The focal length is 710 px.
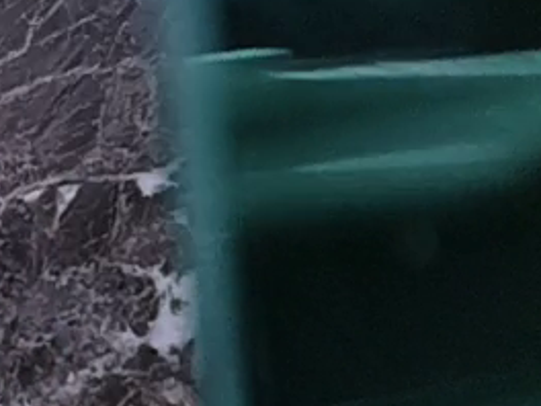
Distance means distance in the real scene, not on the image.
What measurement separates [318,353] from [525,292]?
2.19 inches

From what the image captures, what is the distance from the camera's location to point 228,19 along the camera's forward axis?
0.179 m

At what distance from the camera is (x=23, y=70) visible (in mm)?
181

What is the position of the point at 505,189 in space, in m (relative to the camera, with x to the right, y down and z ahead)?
(0.061, -0.003, 0.177)

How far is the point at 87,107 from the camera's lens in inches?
7.08

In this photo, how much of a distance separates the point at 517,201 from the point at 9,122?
0.445ft

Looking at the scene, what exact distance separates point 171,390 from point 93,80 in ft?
0.272

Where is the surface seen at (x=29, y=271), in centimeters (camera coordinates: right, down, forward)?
(-6.1, 1.7, 17.1)

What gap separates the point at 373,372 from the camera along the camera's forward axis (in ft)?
0.549

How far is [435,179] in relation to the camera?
17.0 centimetres

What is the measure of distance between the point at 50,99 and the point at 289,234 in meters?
0.073

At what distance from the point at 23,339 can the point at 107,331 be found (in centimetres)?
2.2

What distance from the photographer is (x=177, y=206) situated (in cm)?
17.6

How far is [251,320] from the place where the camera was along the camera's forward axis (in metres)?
0.167

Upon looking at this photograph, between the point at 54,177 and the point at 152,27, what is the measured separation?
0.048m

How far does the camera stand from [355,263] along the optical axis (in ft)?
0.563

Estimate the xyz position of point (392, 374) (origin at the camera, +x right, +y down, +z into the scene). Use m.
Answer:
(0.030, 0.042, 0.167)

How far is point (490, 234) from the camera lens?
0.573 feet

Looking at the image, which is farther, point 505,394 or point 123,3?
point 123,3
